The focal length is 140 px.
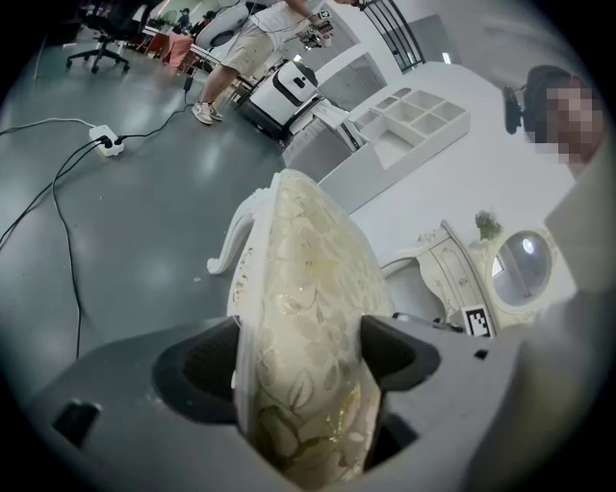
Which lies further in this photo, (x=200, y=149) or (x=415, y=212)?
(x=415, y=212)

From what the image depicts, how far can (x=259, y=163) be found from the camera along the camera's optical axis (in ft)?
3.60

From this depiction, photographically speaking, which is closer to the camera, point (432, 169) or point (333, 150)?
point (432, 169)

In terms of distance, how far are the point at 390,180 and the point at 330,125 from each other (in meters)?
0.79

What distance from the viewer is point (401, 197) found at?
46.21 inches

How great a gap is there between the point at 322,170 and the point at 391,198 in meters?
0.83

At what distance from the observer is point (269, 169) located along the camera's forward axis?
3.832 ft

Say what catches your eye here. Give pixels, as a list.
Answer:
- stool seat (309, 327)

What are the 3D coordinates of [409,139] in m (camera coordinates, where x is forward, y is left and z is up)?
(1.135, -1.074, 1.121)

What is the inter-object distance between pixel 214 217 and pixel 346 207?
47.49 inches

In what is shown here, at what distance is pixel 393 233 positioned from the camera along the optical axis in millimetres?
1157

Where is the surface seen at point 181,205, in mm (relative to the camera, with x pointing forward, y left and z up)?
(446, 483, 158)

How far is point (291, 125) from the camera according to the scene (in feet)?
6.34

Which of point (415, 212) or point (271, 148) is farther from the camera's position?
point (271, 148)

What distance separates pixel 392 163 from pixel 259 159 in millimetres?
1166

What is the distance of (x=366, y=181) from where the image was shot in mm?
1169

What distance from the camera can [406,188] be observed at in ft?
3.80

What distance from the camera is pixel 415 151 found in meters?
0.95
